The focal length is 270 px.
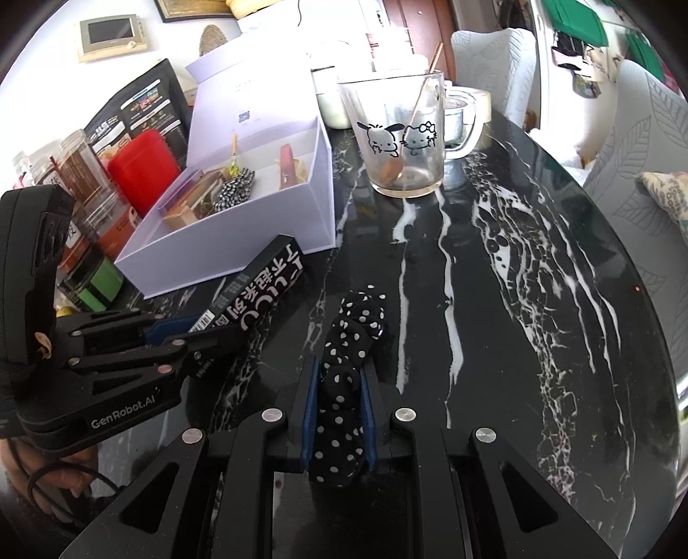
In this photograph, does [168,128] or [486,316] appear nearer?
[486,316]

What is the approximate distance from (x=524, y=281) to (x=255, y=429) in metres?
0.166

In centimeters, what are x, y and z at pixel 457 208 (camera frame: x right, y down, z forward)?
(9.9, -7.0, 19.5)

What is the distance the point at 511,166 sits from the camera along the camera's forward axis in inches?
8.62

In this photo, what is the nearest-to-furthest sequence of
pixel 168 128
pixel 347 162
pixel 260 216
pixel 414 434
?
pixel 414 434 → pixel 260 216 → pixel 347 162 → pixel 168 128

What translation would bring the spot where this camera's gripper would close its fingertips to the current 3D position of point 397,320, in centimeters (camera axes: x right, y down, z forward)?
(3.3, -2.1, 1.9)

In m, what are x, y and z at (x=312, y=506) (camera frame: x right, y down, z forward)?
(-0.012, 0.102, 0.096)

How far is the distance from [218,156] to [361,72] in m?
0.240

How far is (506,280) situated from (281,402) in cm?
14.6

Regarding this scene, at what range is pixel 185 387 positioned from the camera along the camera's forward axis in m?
0.157

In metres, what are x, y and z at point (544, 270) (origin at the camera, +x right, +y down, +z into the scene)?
(0.139, -0.016, 0.138)

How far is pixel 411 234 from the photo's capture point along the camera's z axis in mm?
190

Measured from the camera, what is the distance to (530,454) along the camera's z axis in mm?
82

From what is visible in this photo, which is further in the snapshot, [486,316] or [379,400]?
[486,316]

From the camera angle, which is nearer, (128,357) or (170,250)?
(128,357)

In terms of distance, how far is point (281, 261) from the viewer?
176 millimetres

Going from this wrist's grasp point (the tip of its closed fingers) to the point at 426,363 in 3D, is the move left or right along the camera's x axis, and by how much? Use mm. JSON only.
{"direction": "right", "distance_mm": 44}

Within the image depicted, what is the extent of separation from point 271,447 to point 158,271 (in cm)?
22.1

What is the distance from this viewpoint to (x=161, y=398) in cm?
8.8

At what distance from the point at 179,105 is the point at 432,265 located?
48.0 centimetres

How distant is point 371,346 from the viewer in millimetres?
112

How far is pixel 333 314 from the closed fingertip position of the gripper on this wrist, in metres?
0.042

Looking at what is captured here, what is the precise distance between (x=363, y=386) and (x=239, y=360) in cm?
9.8

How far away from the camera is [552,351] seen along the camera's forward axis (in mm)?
107

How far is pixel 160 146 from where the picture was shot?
28.0 cm

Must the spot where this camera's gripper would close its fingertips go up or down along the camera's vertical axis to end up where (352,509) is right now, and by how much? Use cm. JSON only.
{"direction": "down", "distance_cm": 6.2}

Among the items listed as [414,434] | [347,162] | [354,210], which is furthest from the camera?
[347,162]
